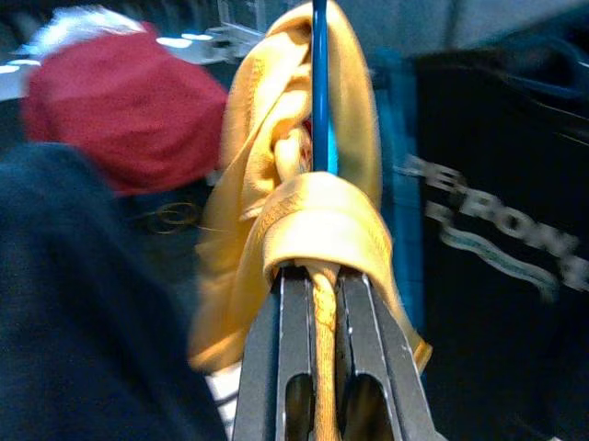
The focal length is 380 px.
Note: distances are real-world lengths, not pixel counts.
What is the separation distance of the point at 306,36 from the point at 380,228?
9.7 cm

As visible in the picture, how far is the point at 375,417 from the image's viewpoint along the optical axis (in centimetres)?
6.9

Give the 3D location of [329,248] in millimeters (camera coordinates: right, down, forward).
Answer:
(7, 7, 86)

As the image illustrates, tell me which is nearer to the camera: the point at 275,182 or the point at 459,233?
the point at 275,182

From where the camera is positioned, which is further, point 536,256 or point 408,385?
point 536,256

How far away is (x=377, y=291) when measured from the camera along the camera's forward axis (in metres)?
0.088

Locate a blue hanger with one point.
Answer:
(319, 83)

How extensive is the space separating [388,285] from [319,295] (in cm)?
1.9

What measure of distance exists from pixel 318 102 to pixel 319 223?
0.067 m

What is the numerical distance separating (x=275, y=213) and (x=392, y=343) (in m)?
0.045

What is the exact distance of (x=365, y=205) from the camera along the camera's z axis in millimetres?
109

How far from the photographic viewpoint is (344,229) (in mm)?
93

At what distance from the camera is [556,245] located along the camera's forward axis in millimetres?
335

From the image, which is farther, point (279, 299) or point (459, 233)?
point (459, 233)

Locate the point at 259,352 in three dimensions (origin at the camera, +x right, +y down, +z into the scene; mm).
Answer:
(-7, 26, 73)

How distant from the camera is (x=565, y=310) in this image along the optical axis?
353mm

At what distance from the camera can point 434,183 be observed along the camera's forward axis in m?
0.407

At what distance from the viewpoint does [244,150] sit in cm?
15.4
